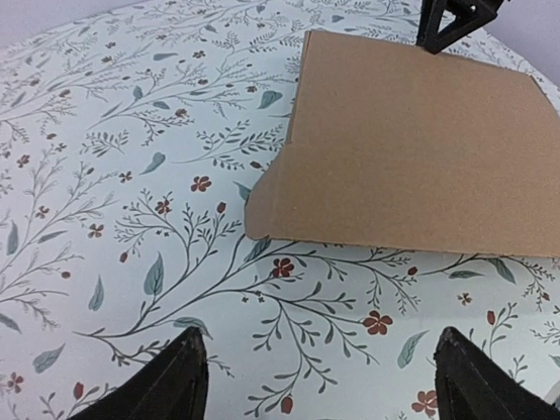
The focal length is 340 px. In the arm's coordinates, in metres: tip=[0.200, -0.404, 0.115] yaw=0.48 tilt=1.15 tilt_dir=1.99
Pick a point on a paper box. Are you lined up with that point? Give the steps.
Paper box: pixel (416, 149)
Going straight down, the gripper lands at: (294, 385)
Gap right in the picture: about 0.067 m
Gap up in the picture: about 0.132 m
Picture right, in the arm's axes = (cos(yaw), sin(yaw)) = (cos(0.48), sin(0.48)) = (0.887, 0.462)
Picture up, in the arm's axes = (-sin(yaw), cos(yaw)) = (-0.462, 0.887)
Move = gap right * picture right + gap up * picture up = 0.067 * (0.887, 0.462) + 0.132 * (-0.462, 0.887) = (-0.002, 0.148) m
New position = tip + move = (0.200, -0.404) + (-0.002, 0.148) = (0.198, -0.256) m
Length of the move = sqrt((-0.002)^2 + 0.148^2) = 0.148 m
Lined up (within 0.02 m)? 0.148 >= 0.02, so no
